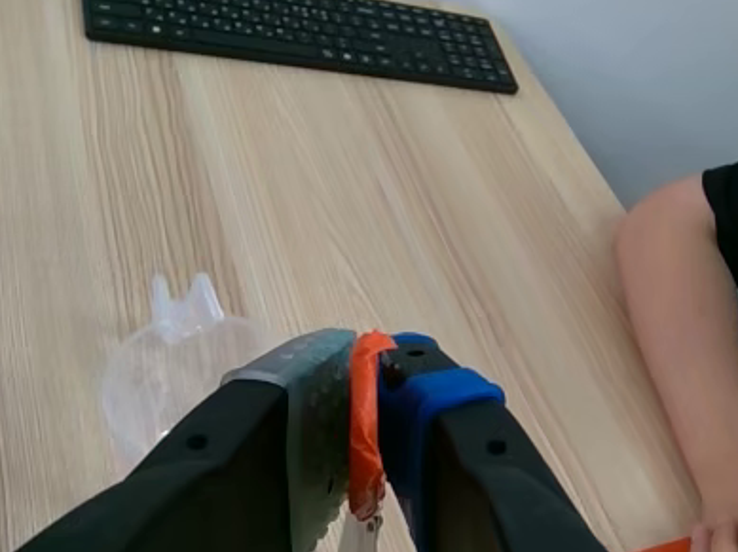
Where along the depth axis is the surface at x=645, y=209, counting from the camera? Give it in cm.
About 62 centimeters.
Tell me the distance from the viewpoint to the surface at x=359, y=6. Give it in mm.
About 779 millimeters.
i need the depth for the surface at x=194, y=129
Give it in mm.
About 605 millimeters.
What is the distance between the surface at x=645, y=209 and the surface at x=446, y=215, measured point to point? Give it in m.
About 0.17 meters.
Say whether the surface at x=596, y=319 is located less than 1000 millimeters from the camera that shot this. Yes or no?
Yes.
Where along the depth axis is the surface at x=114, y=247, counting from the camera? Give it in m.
About 0.50 meters.
